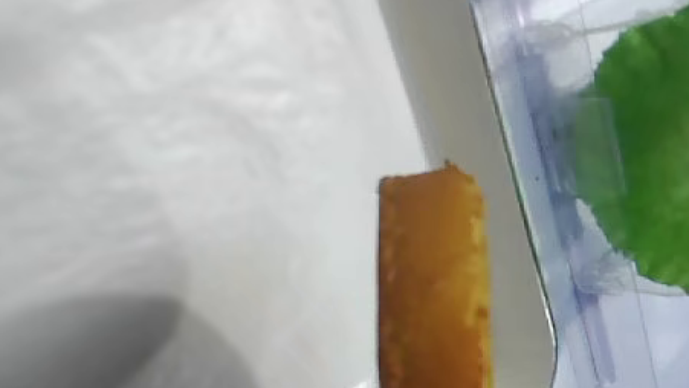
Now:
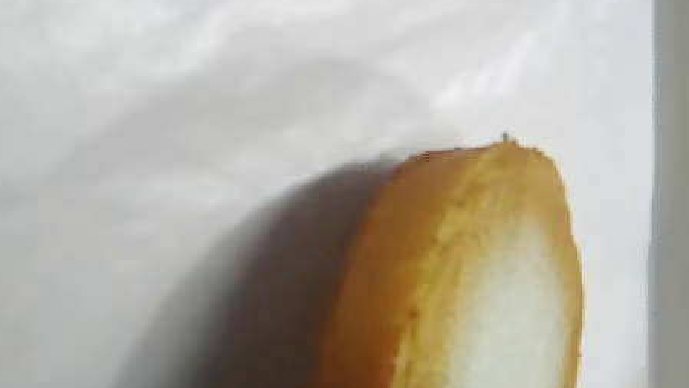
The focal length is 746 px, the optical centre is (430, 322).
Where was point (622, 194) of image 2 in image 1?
[383, 138]
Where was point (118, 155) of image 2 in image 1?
out of view
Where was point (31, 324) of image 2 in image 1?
out of view
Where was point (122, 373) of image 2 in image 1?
out of view
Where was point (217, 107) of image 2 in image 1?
out of view
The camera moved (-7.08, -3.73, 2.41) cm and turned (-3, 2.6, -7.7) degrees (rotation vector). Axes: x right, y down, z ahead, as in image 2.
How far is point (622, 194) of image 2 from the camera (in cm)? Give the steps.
In image 1: (383, 138)
Lens distortion: small
Without the rotation = (383, 138) rotated by (3, -2.6, 7.7) degrees = (376, 88)
Shift in x = 376 − 622 = -246 px
Pixels from centre = 376 − 430 = -54 px
Depth = (focal length × move right − pixels from centre × move ahead) / shift = (746 × (-7.08) − (-54) × 2.41) / (-246) = (-5281.68 − (-130.14)) / (-246) = -5151.54 / (-246) = 20.9 cm
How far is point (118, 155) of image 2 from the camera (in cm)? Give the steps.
In image 1: out of view, so can't triangulate
Estimated depth ≈ 11.0 cm
